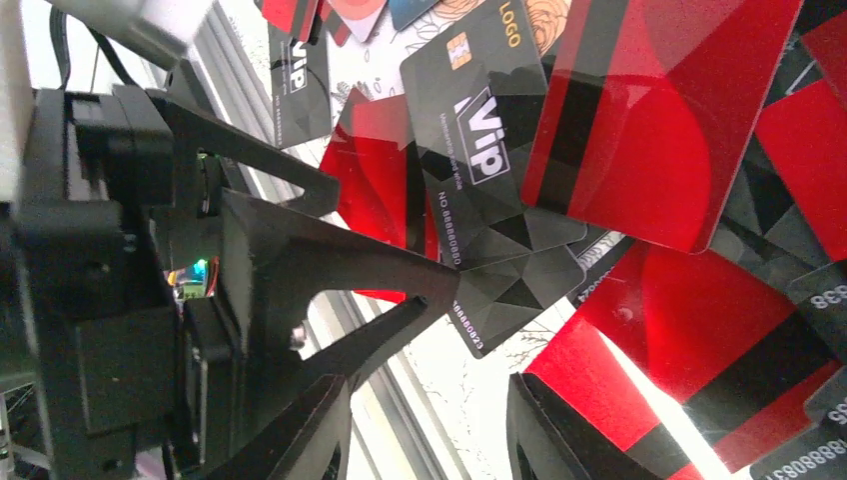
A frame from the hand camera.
For an observer way out past the large red card near (665, 62) and the black Vip card near (298, 59), facing the camera, which would be the background object, the black Vip card near (298, 59) or the large red card near (665, 62)? -> the large red card
If I crop a thin strip at a time from the right side, which of the large red card near (665, 62) or the black Vip card near (298, 59) stays in the picture longer? -> the black Vip card
If the black Vip card near (298, 59) tows the large red card near (665, 62) behind it, which way is the pair heading in the image, left or right? -> left
